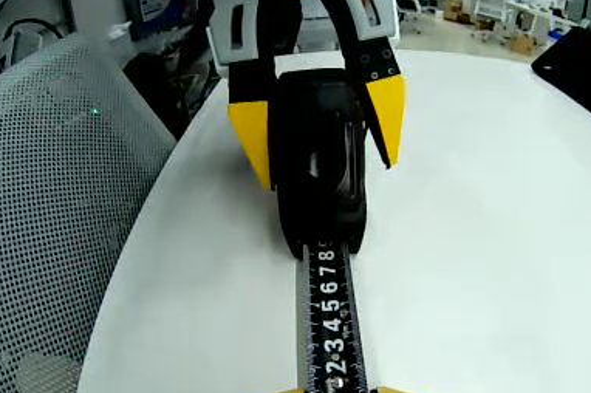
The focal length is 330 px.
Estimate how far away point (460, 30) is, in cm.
307.6
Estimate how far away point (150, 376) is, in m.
0.126
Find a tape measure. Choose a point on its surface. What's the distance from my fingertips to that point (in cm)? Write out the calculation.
Where the fingertips would meet: pixel (350, 378), depth ≈ 12.5 cm
Tape measure: pixel (334, 361), depth ≈ 12.5 cm
Forward = object depth - fingertip depth = 12.5 - 12.5 = 0.0 cm
Right of the fingertips ≈ -0.6 cm
Down from the fingertips ≈ -0.8 cm
Distance = √(forward² + right² + down²) = √(0.0² + (-0.6)² + (-0.8)²) = 1.0 cm
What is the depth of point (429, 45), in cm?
253.8
